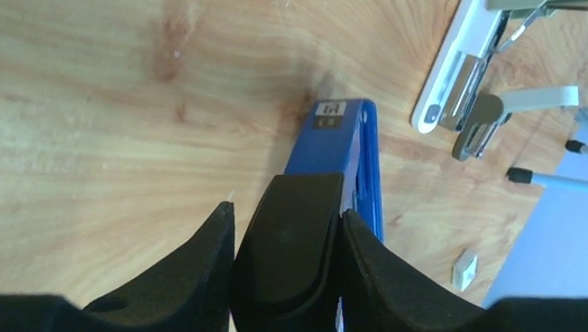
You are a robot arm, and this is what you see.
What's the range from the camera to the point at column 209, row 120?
21.6 centimetres

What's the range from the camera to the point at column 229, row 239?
11.5 centimetres

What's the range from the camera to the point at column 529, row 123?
57.4 centimetres

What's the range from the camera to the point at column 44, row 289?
19.6 centimetres

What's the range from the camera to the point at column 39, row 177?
17.1 centimetres

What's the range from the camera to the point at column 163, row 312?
6.6 centimetres

